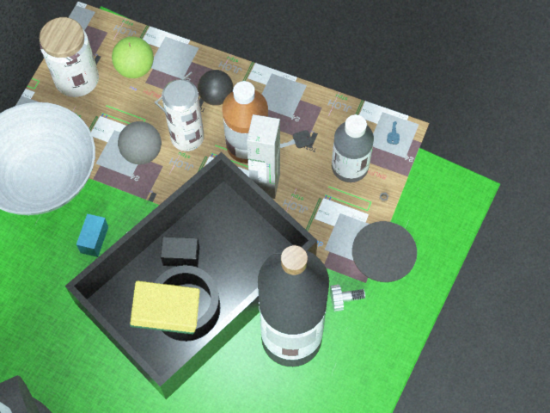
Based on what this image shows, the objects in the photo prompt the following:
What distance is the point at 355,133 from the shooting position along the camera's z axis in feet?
4.566

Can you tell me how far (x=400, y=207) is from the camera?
148.6 centimetres

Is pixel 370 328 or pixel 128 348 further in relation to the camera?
pixel 370 328

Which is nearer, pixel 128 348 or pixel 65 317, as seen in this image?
pixel 128 348

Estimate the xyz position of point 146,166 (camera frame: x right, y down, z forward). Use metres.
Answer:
(-0.201, -0.062, 1.518)

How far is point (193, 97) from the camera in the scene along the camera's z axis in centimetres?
141.4

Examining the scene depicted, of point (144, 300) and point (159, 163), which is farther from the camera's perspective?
point (159, 163)

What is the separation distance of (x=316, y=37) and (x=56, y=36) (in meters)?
1.106

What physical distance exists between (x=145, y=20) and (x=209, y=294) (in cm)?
125.5

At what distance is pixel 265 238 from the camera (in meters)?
1.463

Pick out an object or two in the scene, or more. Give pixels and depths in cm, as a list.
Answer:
- box (265,153): 136.2 cm
- bottle (352,150): 141.6 cm

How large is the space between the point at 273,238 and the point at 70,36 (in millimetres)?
432

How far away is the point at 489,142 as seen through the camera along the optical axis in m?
2.342

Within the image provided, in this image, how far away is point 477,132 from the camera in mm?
2354

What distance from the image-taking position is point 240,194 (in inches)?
58.46

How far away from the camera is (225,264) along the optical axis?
1.446 meters

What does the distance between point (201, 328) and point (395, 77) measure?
1233 mm

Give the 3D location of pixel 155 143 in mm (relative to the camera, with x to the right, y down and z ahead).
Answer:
(-182, -96, 1477)
